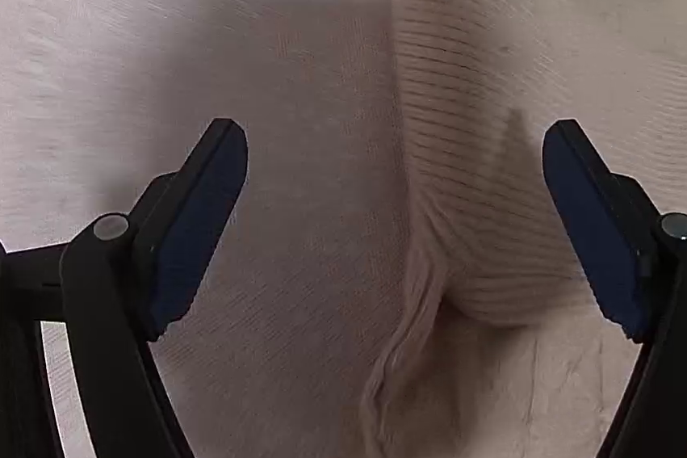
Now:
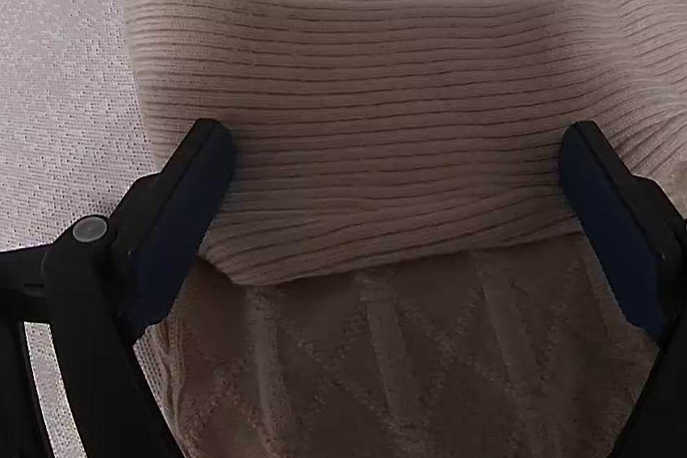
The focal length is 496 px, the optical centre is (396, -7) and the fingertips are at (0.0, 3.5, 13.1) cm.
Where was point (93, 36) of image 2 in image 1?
[301, 32]
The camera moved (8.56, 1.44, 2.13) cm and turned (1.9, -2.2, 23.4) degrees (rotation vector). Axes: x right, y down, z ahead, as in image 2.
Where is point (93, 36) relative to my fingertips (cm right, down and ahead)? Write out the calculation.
Match in image 1: (301, 32)
Lens distortion: too large to triangulate
Depth ≈ 14.7 cm
Right of the camera ≈ -10.4 cm
Down from the camera ≈ 1.5 cm
From the fingertips = (right, down, depth) - fingertips = (-10.4, 1.5, 14.7) - (0.0, 3.5, 13.1) = (-10.4, -2.0, 1.6) cm
Would closing now pinch that exact spot? no
